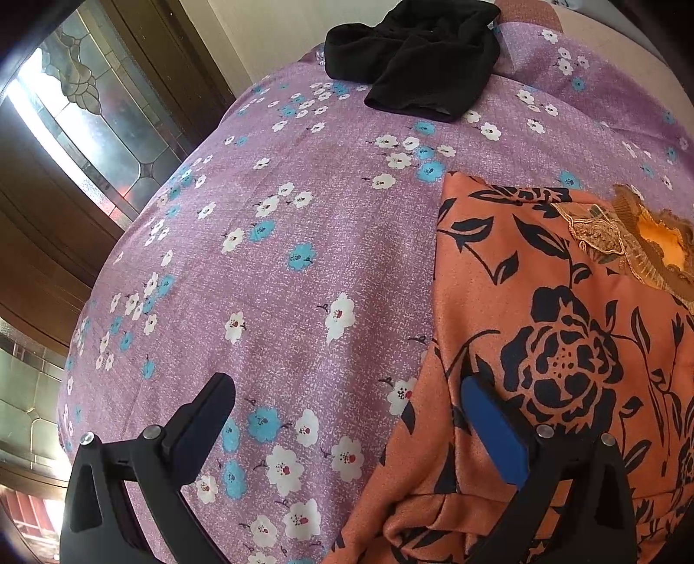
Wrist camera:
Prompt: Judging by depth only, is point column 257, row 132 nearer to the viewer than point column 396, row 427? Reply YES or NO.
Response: NO

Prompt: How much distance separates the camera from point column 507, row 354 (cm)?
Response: ~9.7 cm

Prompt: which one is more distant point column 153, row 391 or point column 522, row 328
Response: point column 153, row 391

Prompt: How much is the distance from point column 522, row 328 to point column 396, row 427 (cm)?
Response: ~7.1 cm

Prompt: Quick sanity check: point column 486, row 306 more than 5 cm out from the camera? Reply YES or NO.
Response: YES

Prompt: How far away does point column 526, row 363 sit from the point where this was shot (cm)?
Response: ~9.1 cm

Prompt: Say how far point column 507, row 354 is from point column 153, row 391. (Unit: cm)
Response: ~23.4 cm

